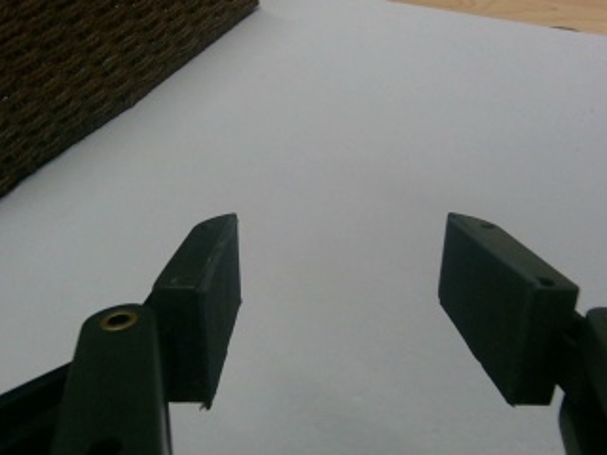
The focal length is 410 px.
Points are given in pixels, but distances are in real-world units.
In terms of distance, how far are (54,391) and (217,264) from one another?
33 mm

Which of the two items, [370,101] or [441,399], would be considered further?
[370,101]

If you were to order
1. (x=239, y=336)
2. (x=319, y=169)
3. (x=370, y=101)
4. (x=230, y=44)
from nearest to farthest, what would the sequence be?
(x=239, y=336) < (x=319, y=169) < (x=370, y=101) < (x=230, y=44)

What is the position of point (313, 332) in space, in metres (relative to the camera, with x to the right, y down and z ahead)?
(0.005, 0.055, 0.216)

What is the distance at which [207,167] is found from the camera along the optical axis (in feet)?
1.005

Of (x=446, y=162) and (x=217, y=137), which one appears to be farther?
(x=217, y=137)

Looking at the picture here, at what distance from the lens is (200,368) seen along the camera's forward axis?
7.2 cm

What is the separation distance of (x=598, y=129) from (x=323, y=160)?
17.6cm

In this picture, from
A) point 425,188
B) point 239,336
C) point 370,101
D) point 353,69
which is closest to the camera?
point 239,336

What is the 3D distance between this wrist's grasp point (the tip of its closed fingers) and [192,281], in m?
0.049

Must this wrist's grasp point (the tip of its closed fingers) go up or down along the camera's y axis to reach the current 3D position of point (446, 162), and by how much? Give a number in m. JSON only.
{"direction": "up", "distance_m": 0.049}

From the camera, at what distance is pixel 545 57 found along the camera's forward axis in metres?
0.310

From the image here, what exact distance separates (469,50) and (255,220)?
0.226 metres

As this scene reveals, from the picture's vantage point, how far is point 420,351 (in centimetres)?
20.0

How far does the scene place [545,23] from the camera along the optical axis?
36.7 cm

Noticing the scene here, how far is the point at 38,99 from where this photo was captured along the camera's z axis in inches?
12.55

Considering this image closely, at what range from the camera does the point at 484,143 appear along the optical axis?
271mm

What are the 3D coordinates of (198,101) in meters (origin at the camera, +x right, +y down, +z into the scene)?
(-0.092, -0.111, 0.361)

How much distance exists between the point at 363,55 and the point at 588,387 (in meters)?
0.336

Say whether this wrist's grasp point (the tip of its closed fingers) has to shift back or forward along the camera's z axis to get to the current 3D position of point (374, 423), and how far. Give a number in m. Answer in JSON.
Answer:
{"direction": "forward", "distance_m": 0.073}

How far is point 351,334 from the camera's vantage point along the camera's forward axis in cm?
21.1

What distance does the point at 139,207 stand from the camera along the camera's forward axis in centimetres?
29.5

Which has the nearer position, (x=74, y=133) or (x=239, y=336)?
(x=239, y=336)

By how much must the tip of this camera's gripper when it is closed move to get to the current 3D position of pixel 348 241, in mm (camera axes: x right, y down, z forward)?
(18, 2, 132)

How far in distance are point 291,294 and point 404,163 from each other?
11.6cm

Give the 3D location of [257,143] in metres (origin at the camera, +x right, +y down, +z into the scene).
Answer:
(-0.035, -0.064, 0.313)

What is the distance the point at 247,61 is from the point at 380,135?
0.165 meters
